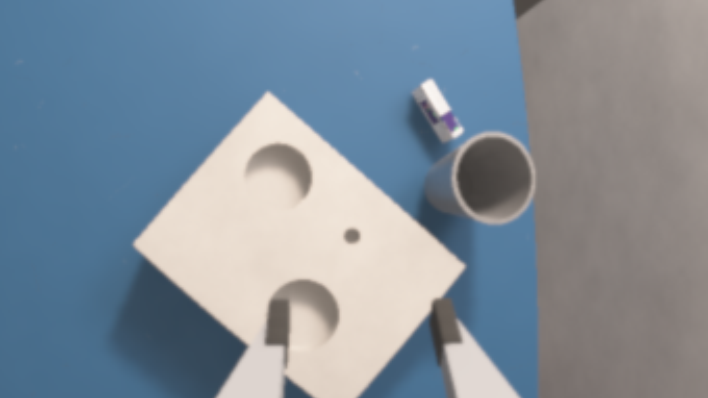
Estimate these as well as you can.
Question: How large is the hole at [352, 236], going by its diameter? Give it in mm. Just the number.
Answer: 12

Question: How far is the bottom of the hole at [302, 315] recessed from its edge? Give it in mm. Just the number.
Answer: 16

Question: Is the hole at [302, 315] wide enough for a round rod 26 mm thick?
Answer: Yes.

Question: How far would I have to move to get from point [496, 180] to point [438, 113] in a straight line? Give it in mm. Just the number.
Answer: 72

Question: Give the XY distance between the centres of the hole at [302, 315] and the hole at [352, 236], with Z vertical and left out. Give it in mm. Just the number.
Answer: 65

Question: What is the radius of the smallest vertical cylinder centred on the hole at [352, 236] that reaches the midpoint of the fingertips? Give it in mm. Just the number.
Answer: 45

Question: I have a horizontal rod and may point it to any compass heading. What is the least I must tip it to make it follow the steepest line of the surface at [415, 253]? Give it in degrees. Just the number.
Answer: 0

